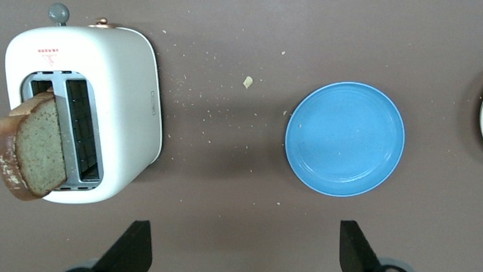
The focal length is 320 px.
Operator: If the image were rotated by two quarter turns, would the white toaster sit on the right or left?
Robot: right
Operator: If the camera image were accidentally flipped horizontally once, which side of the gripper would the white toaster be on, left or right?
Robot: right
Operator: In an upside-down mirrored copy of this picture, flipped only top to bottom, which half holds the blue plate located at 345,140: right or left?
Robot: right
